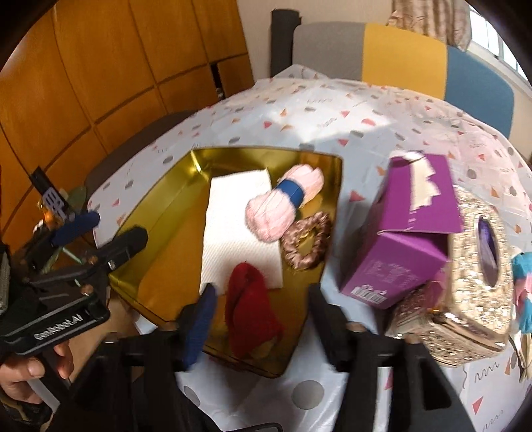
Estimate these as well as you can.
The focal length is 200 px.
**Question:** What gripper opening do I need for the red sock, in mm? Roughly is fine. Use a full sentence.
**Answer:** From the image, the width of the red sock is estimated at 45 millimetres.

**Question:** Which is closer to the camera if you compare the red sock and the napkin? Use a full sentence.
**Answer:** Weighing the red sock against the napkin for camera distance, the nearer is the red sock.

